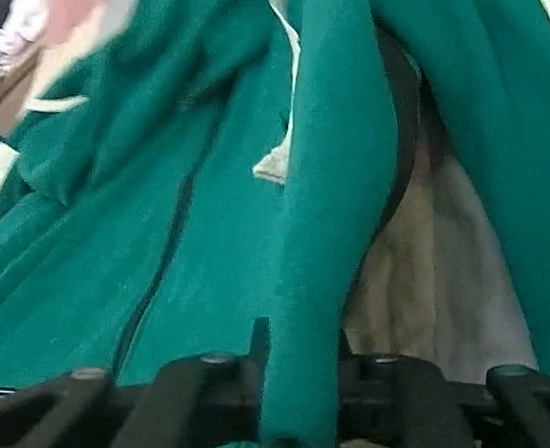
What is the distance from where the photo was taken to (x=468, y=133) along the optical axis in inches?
10.79

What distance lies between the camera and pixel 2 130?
1441mm

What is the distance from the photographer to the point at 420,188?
291 millimetres

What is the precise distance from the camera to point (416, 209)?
286 millimetres

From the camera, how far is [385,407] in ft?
0.29

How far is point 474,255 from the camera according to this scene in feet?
0.86

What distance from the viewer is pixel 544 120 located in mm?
249
